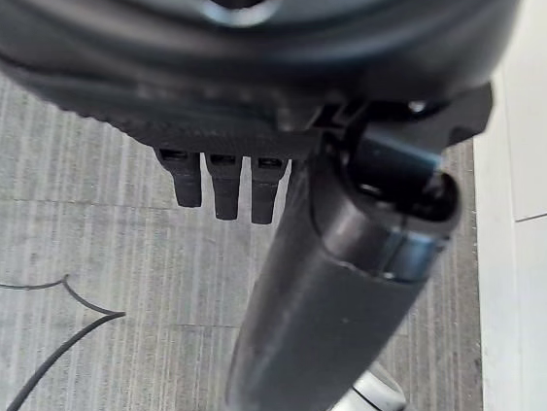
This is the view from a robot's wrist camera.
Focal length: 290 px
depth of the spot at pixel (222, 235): 0.606 m
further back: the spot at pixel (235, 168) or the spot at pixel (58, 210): The spot at pixel (58, 210)
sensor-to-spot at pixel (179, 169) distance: 0.130 m
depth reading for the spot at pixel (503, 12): 0.045 m
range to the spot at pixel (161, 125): 0.066 m
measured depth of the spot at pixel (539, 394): 0.449 m
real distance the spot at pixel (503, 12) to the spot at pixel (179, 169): 0.115 m
